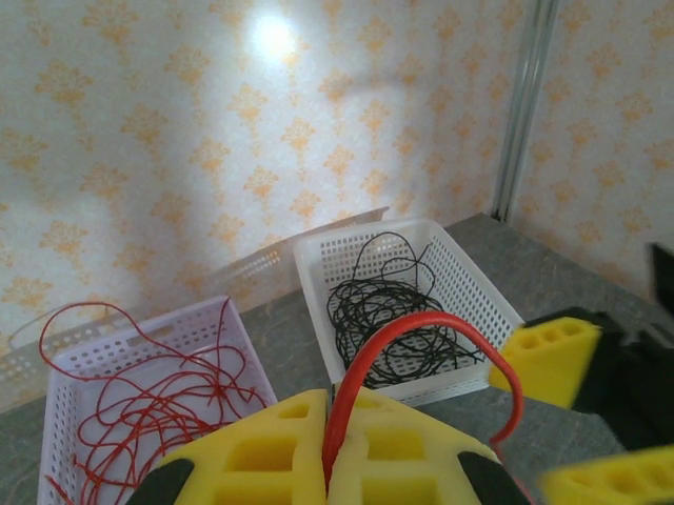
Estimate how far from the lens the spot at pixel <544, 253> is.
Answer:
Approximately 82.9 cm.
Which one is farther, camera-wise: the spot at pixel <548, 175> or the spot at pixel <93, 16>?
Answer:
The spot at pixel <548, 175>.
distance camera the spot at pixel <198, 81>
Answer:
Approximately 54.0 cm.
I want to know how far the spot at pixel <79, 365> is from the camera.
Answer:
Approximately 58.8 cm.
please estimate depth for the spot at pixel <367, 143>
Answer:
Approximately 72.1 cm.
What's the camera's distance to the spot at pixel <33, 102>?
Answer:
Approximately 46.5 cm.
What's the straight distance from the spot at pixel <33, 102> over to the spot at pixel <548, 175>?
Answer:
Approximately 88.2 cm.
